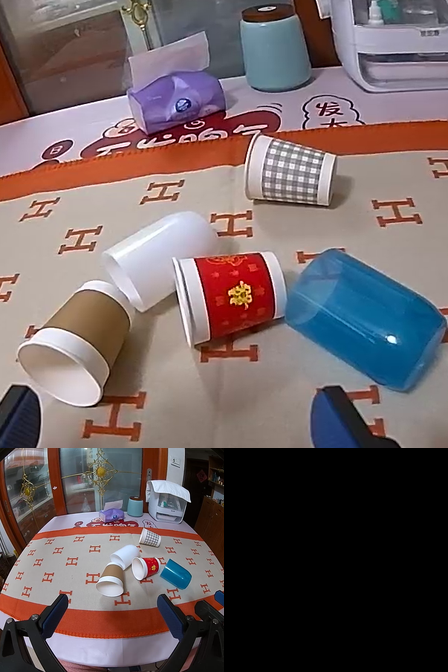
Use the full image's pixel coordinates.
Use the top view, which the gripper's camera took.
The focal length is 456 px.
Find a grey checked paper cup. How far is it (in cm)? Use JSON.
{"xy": [290, 181], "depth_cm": 42.6}
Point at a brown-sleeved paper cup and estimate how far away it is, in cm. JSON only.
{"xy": [75, 347], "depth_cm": 31.0}
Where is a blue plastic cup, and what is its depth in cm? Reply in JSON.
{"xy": [367, 321], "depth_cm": 27.7}
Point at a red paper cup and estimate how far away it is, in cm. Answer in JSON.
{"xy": [233, 299], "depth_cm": 32.1}
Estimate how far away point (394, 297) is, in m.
0.28
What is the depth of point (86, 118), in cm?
80.9
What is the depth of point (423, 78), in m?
0.59
